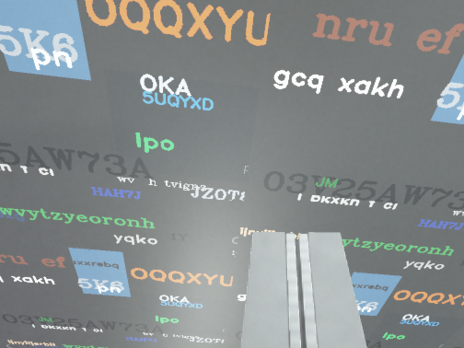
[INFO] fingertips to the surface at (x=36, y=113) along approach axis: 5.5 centimetres
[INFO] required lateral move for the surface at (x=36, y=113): Left
